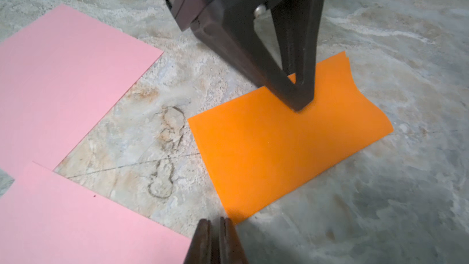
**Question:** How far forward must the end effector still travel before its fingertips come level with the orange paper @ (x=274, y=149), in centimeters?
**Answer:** Approx. 3.5 centimeters

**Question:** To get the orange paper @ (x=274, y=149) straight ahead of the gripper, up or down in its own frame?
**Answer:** Up

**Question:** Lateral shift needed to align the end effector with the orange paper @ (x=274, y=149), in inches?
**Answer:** 1.4 inches right

